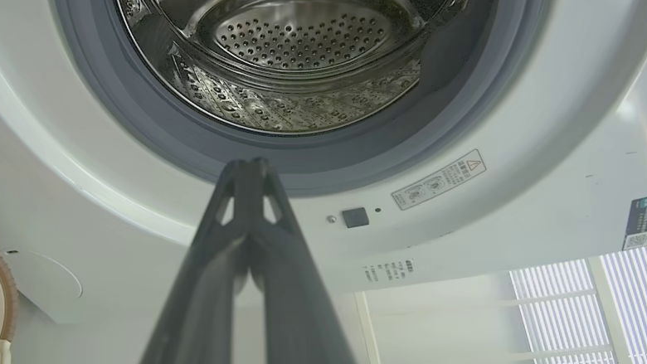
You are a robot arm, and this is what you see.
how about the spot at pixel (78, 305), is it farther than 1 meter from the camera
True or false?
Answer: False.
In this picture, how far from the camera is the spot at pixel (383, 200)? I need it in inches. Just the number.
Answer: 15.8
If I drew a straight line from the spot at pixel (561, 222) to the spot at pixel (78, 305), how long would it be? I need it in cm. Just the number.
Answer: 54.8
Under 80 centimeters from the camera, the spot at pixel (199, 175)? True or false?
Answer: True.
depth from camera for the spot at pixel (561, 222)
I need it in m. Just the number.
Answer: 0.389
